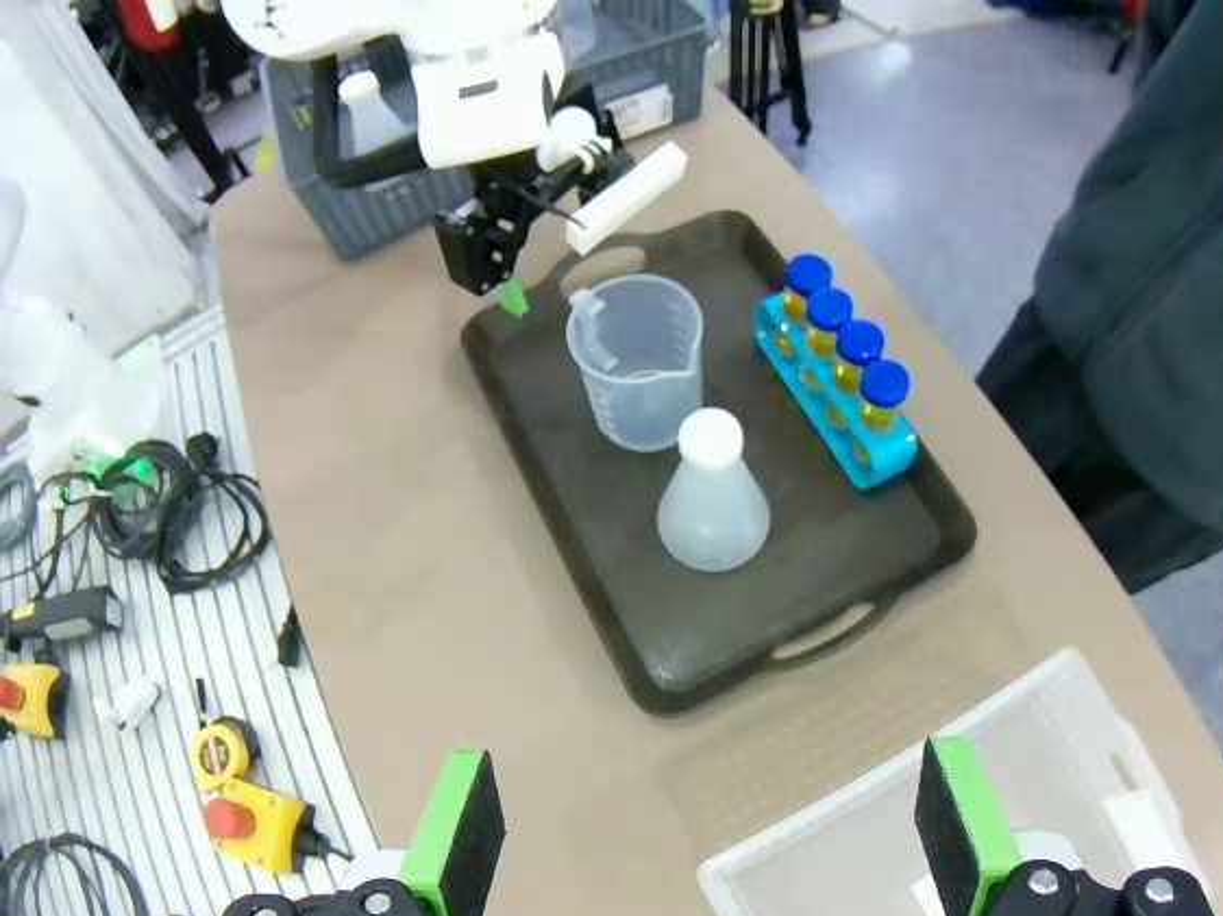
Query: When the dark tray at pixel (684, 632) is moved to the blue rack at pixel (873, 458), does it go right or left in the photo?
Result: Right
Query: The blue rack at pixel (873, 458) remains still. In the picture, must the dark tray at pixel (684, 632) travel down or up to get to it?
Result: Up
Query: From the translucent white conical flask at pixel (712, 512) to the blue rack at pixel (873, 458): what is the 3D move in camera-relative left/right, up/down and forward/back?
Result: 4.6 in to the right, then 1.6 in up, then 1.4 in forward
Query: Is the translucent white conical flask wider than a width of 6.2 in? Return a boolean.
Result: False
